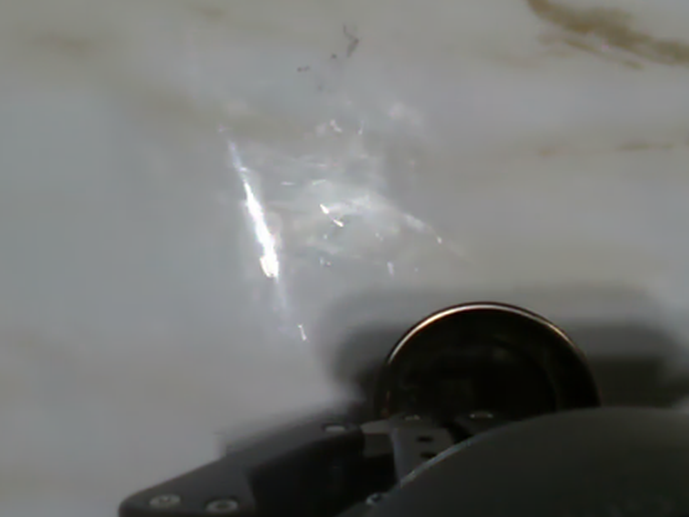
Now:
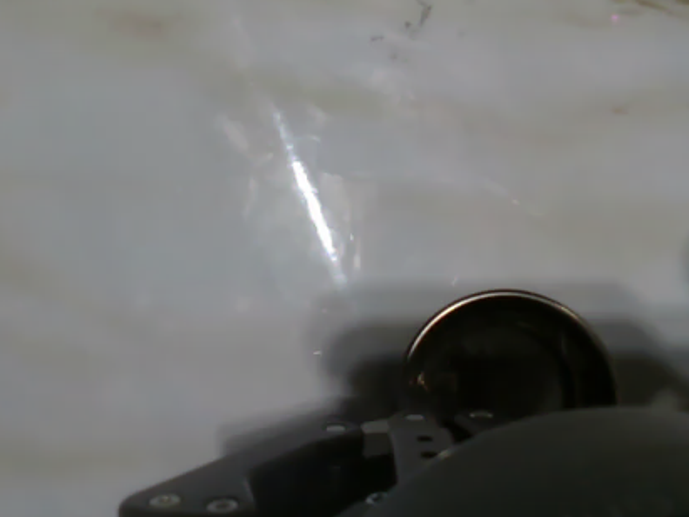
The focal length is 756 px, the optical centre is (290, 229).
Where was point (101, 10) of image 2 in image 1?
[25, 30]
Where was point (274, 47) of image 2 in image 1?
[198, 74]
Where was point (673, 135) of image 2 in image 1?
[597, 179]
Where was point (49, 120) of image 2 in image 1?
out of view
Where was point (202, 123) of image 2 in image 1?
[121, 148]
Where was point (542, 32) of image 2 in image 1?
[470, 70]
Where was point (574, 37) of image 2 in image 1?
[502, 76]
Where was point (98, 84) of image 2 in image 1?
[18, 105]
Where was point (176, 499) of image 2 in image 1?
on the gripper
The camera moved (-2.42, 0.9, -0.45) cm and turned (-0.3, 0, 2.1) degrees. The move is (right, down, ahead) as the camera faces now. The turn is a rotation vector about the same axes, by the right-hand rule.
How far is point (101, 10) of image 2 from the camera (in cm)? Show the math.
Match in image 1: (25, 30)
Lens distortion: small
With the camera's turn undone = (25, 30) rotated by (0.3, 0, -2.1) degrees = (17, 36)
Disparity in x = 17 - 101 = -84 px
Pixels from centre = 17 - 290 = -273 px
Depth = (focal length · move right - pixels from centre · move ahead) / disparity = (756 · (-2.42) - (-273) · (-0.45)) / (-84) = (-1829.52 - 122.85) / (-84) = -1952.37 / (-84) = 23.2 cm
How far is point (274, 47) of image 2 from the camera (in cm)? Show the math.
Match in image 1: (198, 74)
Lens distortion: small
With the camera's turn undone = (198, 74) rotated by (0.3, 0, -2.1) degrees = (192, 73)
Disparity in x = 192 - 274 = -82 px
Pixels from centre = 192 - 290 = -98 px
Depth = (focal length · move right - pixels from centre · move ahead) / disparity = (756 · (-2.42) - (-98) · (-0.45)) / (-82) = (-1829.52 - 44.1) / (-82) = -1873.62 / (-82) = 22.8 cm
